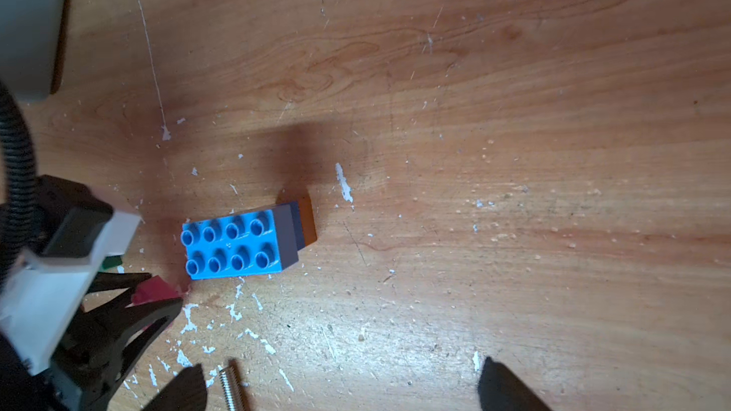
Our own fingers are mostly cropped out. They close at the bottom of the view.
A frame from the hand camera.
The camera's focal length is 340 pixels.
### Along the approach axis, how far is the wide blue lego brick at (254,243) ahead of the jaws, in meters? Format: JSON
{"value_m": 0.088}

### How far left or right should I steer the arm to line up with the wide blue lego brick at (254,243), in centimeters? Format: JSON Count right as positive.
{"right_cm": -4.9}

